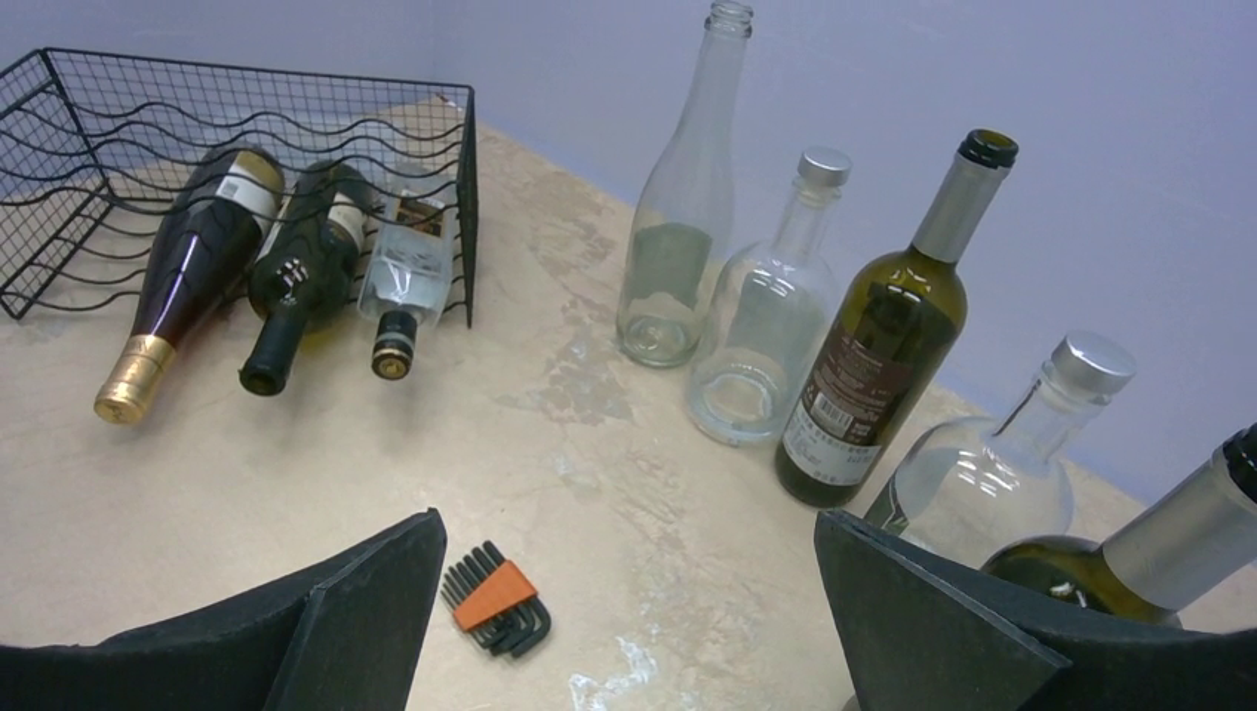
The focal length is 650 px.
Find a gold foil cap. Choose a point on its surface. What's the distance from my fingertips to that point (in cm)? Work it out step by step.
Where the fingertips would meet: at (629, 522), depth: about 14.6 cm
Gold foil cap: at (128, 391), depth: about 43.4 cm
Ahead = object depth - fingertip depth = 43.4 - 14.6 = 28.8 cm
Right of the fingertips: about -34.7 cm
Down from the fingertips: about -1.7 cm
Total distance = sqrt(ahead^2 + right^2 + down^2) = sqrt(28.8^2 + (-34.7)^2 + (-1.7)^2) = 45.1 cm
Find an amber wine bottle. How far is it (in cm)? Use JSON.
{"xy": [307, 262], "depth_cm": 51.7}
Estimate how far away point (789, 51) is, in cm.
60.7
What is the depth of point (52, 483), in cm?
42.8
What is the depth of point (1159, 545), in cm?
21.2
